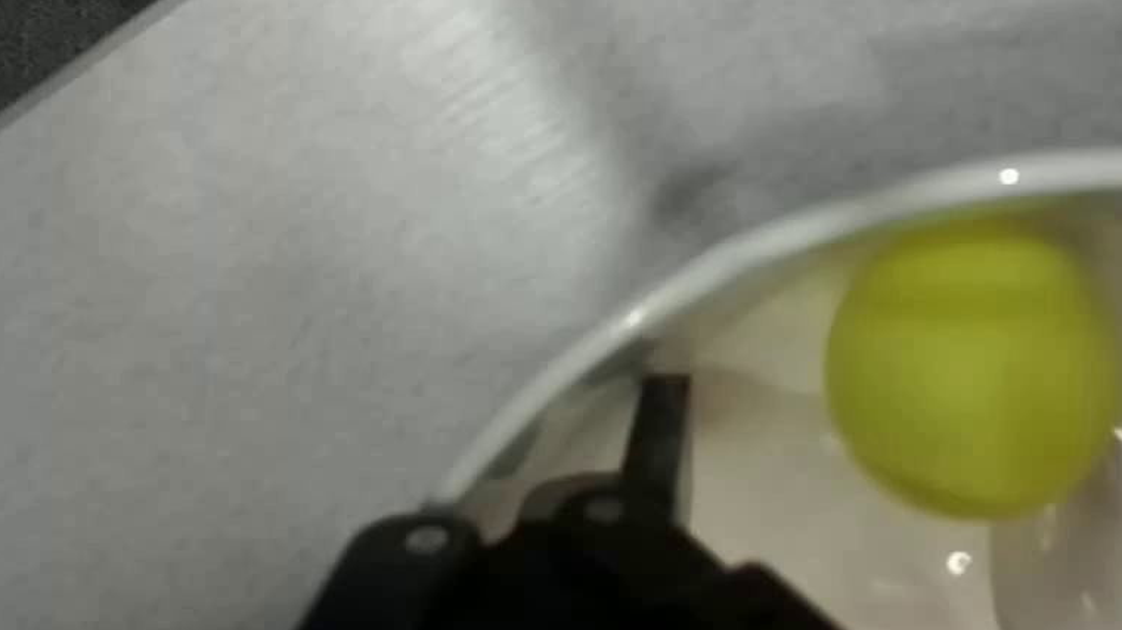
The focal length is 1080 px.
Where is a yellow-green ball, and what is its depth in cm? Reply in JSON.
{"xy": [976, 366], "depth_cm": 16.2}
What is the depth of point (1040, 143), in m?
0.182
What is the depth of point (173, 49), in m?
0.185
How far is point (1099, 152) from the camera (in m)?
0.182
